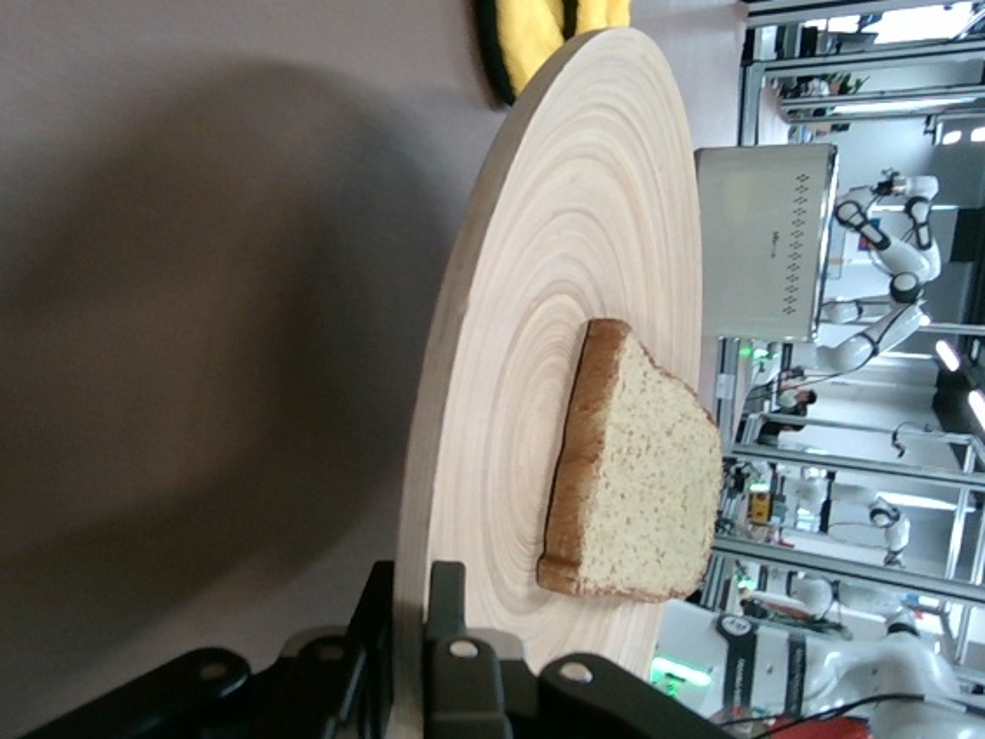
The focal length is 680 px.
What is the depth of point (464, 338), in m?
0.140
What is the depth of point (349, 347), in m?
0.262
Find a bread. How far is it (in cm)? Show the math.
Location: (638, 467)
Endpoints: (617, 593), (660, 369)
Size in pixels = √((660 - 617)² + (593 - 369)²) = 228 px
Actual size ≈ 10.1 cm
Depth = focal length × actual size / size in pixels = 680 × 10.1 / 228 = 30.1 cm
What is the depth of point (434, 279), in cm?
31.8
